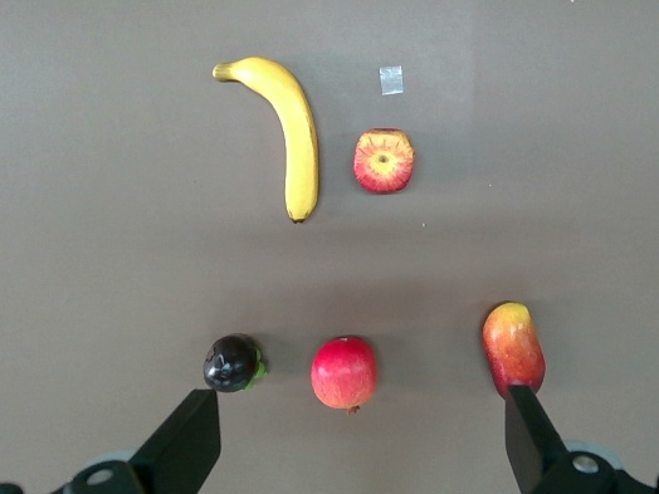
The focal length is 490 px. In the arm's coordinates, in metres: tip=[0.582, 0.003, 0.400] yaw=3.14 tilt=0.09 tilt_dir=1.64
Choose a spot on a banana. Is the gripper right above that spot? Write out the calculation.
Banana: at (289, 131)
Where the gripper would land: (385, 204)
Offset right in the image ≈ -0.098 m
Offset up in the image ≈ 0.087 m
Image right, in the arm's axes = (cos(yaw), sin(yaw)) = (cos(3.14), sin(3.14)) = (-1.000, 0.002)
Image up, in the arm's axes = (-sin(yaw), cos(yaw)) = (-0.002, -1.000)
Move = offset right × image right + offset up × image up = -0.098 × (-1.000, 0.002) + 0.087 × (-0.002, -1.000) = (0.098, -0.087) m
Goal = tip + move = (0.582, 0.003) + (0.098, -0.087) = (0.680, -0.084) m
Distance to move = √(0.098² + (-0.087)²) = 0.131 m
Lined up (within 0.02 m)? 0.131 ≥ 0.02, so no
